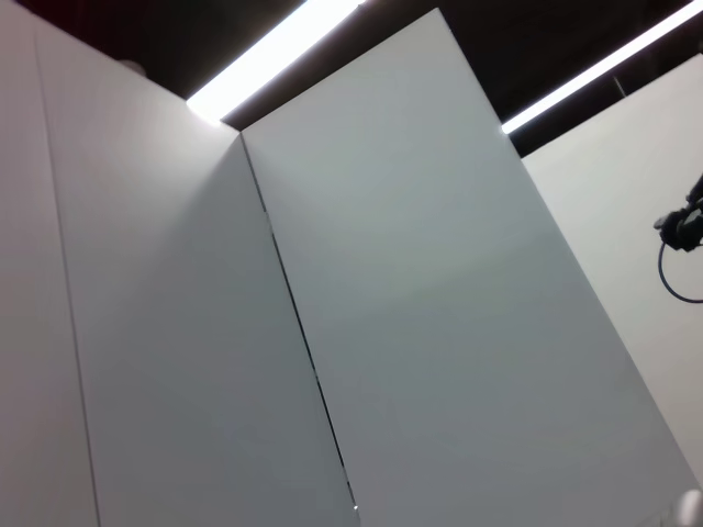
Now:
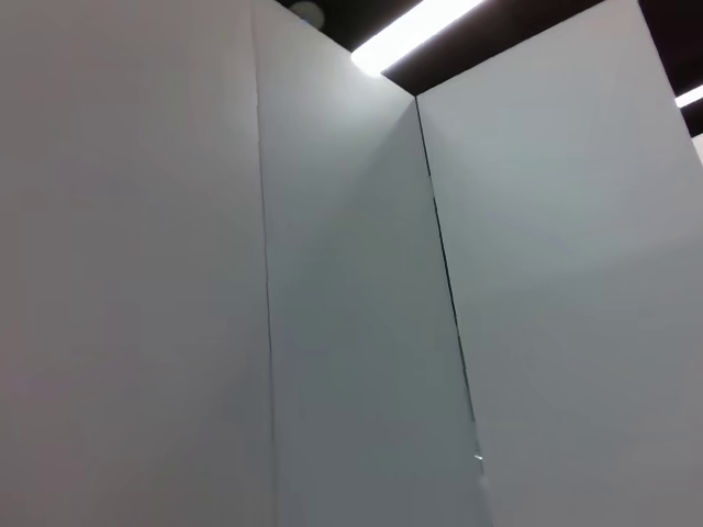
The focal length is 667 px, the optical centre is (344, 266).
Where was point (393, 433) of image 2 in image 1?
[253, 496]
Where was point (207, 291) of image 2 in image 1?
out of view
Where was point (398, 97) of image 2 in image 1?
[221, 134]
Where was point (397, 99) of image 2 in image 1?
[219, 137]
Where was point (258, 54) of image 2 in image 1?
[44, 88]
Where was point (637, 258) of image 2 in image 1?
[480, 267]
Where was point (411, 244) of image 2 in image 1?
[252, 283]
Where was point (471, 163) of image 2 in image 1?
[305, 193]
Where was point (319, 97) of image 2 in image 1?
[125, 133]
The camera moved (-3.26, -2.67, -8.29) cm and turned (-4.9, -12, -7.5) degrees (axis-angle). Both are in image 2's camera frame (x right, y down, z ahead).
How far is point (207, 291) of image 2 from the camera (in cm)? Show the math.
In image 1: out of view, so can't triangulate
Depth by eye ≈ 70.0 cm
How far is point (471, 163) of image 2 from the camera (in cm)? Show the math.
In image 1: (305, 193)
Lens distortion: small
With the camera's turn undone = (305, 193) rotated by (4.9, 12, 7.5) degrees = (460, 138)
Shift in y = 138 − 163 = -25 px
Pixels from centre = 138 − 266 = -128 px
Depth = (focal length × move down − pixels from centre × move ahead) ÷ shift = (667 × (-2.67) − (-128) × (-8.29)) ÷ (-25) = (-1780.89 − 1061.12) ÷ (-25) = -2842.01 ÷ (-25) = 113.7 cm
